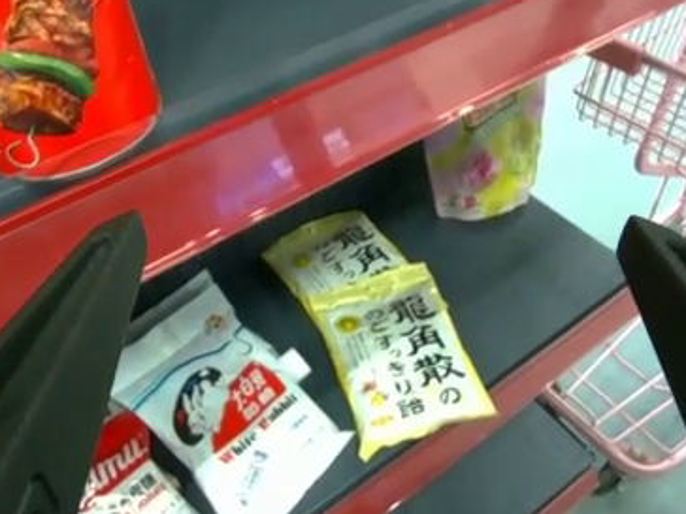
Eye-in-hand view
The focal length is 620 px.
Give me the depth of point 112,471. Answer in mm. A rough figure will do. Its depth is about 524 millimeters.
Is the red can at pixel 21,27 nearer to the point the photo was taken from than point 174,417? yes
Camera-to-point 8,266 range? Answer in mm. A rough figure will do. Around 202 millimeters.
closest to cam between point 600,336 and point 112,72? Should be point 112,72.
depth check: point 279,454 vs point 340,38, which is farther I think point 279,454.
Let me check the distance from point 600,336 to the red can at pixel 21,27. Answer in mm. A rough figure will do. I'd say 661 millimeters.
